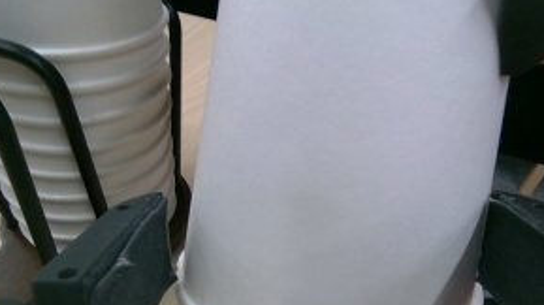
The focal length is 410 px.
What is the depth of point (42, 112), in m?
0.157
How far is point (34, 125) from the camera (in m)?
0.160
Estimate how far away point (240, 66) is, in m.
0.075
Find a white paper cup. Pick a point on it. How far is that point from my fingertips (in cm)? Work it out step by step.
Where the fingertips would meet: pixel (323, 211), depth ≈ 11.2 cm
White paper cup: pixel (339, 168), depth ≈ 7.3 cm
Forward = object depth - fingertip depth = 7.3 - 11.2 = -3.9 cm
Right of the fingertips ≈ -0.1 cm
Down from the fingertips ≈ -1.0 cm
Straight-line distance = sqrt(forward^2 + right^2 + down^2) = sqrt((-3.9)^2 + (-0.1)^2 + (-1.0)^2) = 4.0 cm
